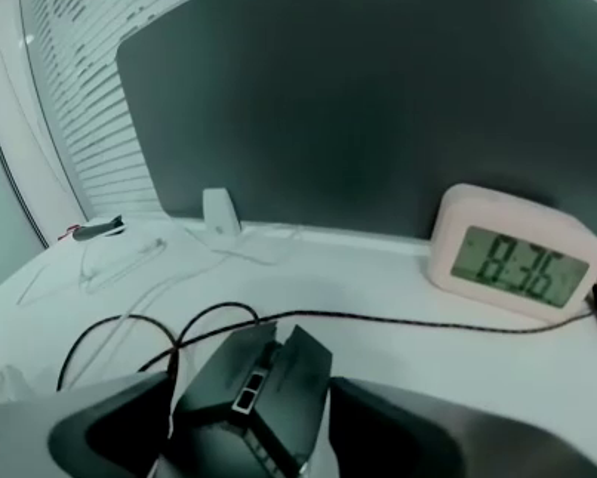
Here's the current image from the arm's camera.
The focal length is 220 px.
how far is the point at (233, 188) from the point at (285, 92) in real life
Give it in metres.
0.110 m.
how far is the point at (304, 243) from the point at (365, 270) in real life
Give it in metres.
0.068 m.
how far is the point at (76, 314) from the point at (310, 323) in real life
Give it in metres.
0.225 m.
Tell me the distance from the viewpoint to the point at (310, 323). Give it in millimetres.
148 mm.
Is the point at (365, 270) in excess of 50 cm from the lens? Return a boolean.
False
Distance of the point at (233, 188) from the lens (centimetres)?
23.4 cm.
